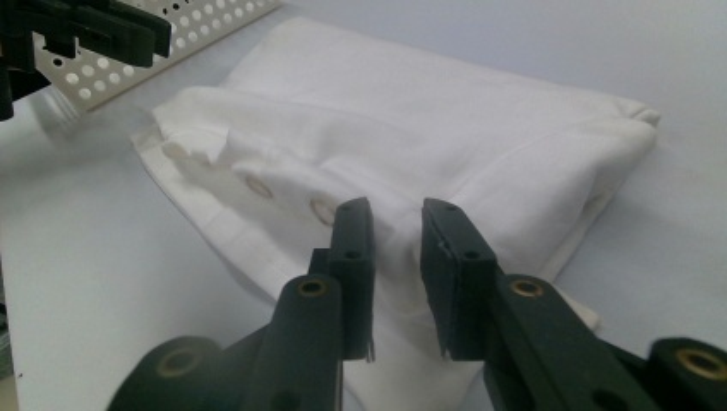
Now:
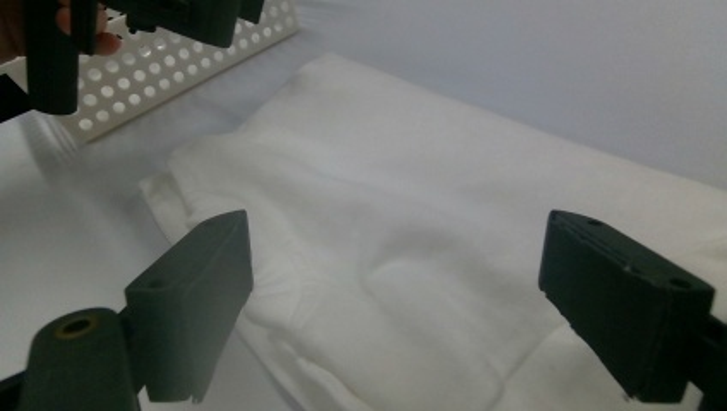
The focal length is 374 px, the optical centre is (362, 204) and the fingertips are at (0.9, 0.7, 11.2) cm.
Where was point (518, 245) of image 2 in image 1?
[432, 139]
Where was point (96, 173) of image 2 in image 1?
[96, 133]
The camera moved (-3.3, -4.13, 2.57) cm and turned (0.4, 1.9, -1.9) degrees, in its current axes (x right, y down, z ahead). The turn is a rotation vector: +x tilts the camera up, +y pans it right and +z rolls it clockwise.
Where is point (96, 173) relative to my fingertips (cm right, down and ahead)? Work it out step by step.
Same point in image 1: (96, 133)
Lens distortion: small
With the camera's turn undone = (96, 133) rotated by (-0.4, -1.9, 1.9) degrees = (80, 125)
Shift in y = 125 − 173 = -48 px
Pixels from centre = 125 − 204 = -79 px
Depth = (focal length × move down − pixels from centre × move ahead) / shift = (374 × (-4.13) − (-79) × 2.57) / (-48) = (-1544.62 − (-203.03)) / (-48) = -1341.59 / (-48) = 27.9 cm
Right of the camera ≈ -20.1 cm
Down from the camera ≈ -2.3 cm
From the fingertips = (right, down, depth) − fingertips = (-20.1, -2.3, 27.9) − (0.9, 0.7, 11.2) = (-21.0, -3.0, 16.7) cm
Would the fingertips close on that exact spot? no
